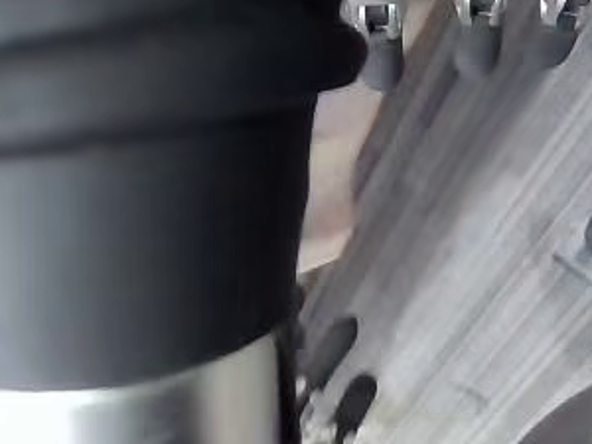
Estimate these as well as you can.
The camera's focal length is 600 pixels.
**I'm wondering how far the surface at (93, 109) is from the surface at (58, 16).
(A) 1.1 centimetres
(B) 2.3 centimetres**
A

**Which lies at the greater depth: the surface at (93, 109) or the surface at (407, 141)?
(A) the surface at (407, 141)
(B) the surface at (93, 109)**
A

**In this photo, does the surface at (267, 52) lie less than 20 centimetres from the point the shot was taken from?
(A) Yes
(B) No**
A

**Can you tell how far the surface at (403, 265) is from the camera?
(A) 47.1 centimetres
(B) 79.3 centimetres**
B

**Distance from camera to the surface at (58, 16): does it exceed 4 centimetres?
(A) Yes
(B) No**
A

